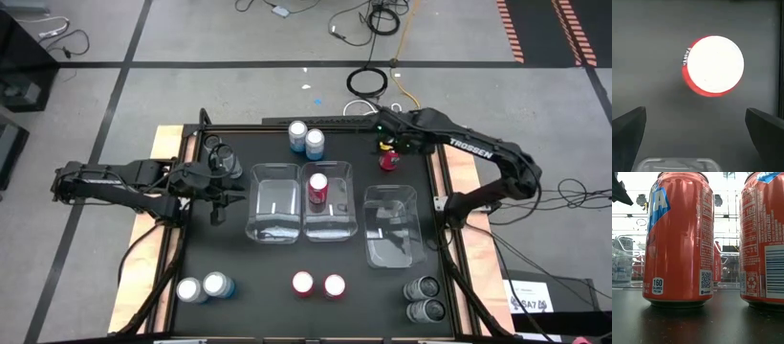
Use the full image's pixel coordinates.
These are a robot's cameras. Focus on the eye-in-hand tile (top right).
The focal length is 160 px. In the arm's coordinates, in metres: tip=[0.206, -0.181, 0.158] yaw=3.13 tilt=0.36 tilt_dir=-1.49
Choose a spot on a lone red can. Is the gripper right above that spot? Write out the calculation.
Lone red can: pixel (713, 65)
Where the gripper would land: (690, 94)
Offset right in the picture ≈ 0.020 m
Offset up in the picture ≈ 0.036 m
Picture right, in the arm's axes = (cos(yaw), sin(yaw)) = (cos(3.13), sin(3.13)) = (-1.000, 0.012)
Picture up, in the arm's axes = (-sin(yaw), cos(yaw)) = (-0.012, -1.000)
Move = offset right · picture right + offset up · picture up = 0.020 · (-1.000, 0.012) + 0.036 · (-0.012, -1.000) = (-0.020, -0.036) m
Goal = tip + move = (0.206, -0.181) + (-0.020, -0.036) = (0.186, -0.217) m
Length of the move = √((-0.020)² + (-0.036)²) = 0.041 m
Lined up (within 0.02 m)? 0.041 ≥ 0.02, so no
